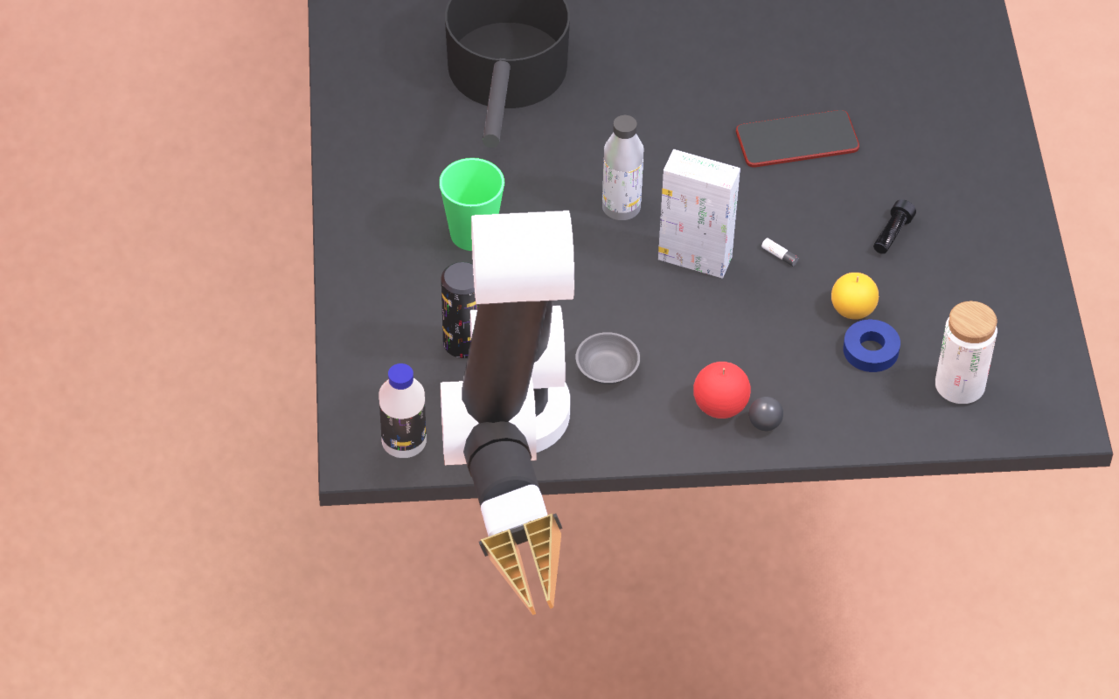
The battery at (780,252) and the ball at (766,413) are 0.29 m apart.
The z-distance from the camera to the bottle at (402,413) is 3.42 m.
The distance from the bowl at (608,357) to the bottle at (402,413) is 0.31 m.
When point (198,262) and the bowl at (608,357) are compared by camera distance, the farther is point (198,262).
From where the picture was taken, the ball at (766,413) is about 3.49 m away.
